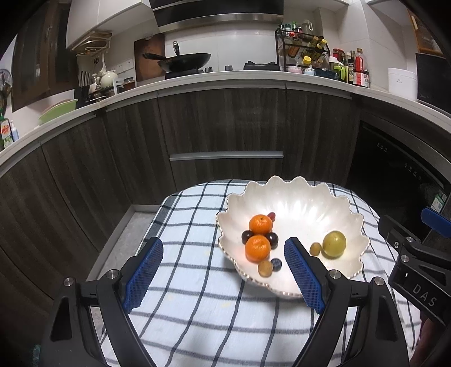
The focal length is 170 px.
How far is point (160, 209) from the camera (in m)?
0.41
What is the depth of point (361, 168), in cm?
64.9
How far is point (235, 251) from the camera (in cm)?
27.8
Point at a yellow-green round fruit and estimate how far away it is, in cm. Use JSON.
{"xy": [334, 242], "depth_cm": 24.7}
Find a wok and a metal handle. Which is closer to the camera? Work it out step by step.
Wok: pixel (183, 60), depth ≈ 72.5 cm
Metal handle: pixel (225, 155), depth ≈ 84.0 cm
Comparison: 72.5 < 84.0
Closer to the camera: wok
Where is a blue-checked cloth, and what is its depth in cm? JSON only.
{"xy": [197, 296], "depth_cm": 24.0}
